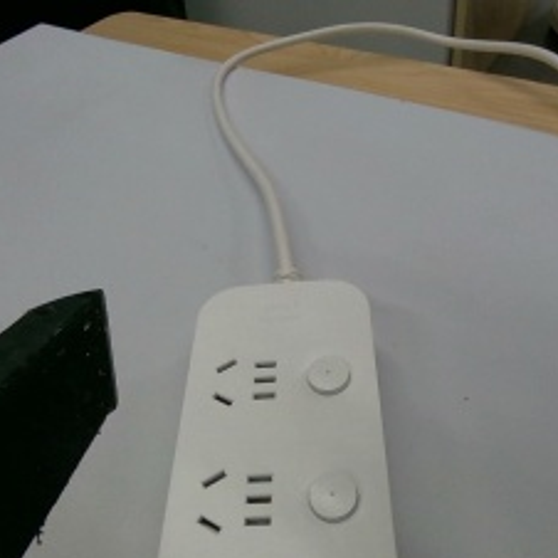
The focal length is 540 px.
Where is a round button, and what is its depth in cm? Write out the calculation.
Pixel: (334, 487)
Endpoints: (312, 508), (356, 486)
Span in pixels = √((356 - 312)² + (508 - 486)²) = 49 px
Real span ≈ 1.4 cm
Depth = focal length × real span / span in pixels = 540 × 1.4 / 49 = 15.4 cm
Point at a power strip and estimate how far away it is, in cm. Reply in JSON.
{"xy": [280, 524], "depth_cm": 15.0}
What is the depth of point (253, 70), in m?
0.418
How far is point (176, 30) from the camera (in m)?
0.541
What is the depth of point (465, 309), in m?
0.233
